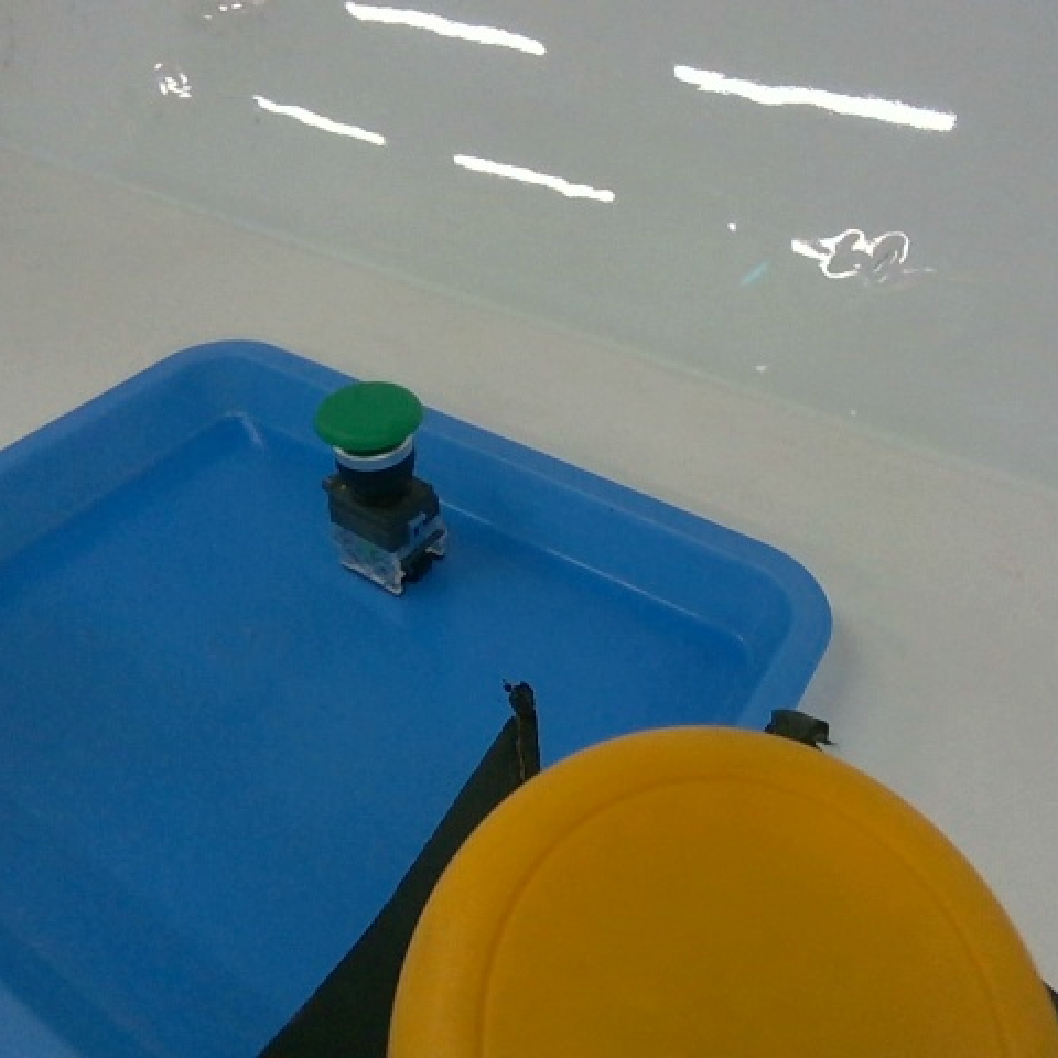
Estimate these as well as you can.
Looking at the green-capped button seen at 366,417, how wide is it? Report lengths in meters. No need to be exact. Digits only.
0.04
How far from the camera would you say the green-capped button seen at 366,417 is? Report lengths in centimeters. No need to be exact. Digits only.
31
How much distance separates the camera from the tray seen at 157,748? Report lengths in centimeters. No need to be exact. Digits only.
30
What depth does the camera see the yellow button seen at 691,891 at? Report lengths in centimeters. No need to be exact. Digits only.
7
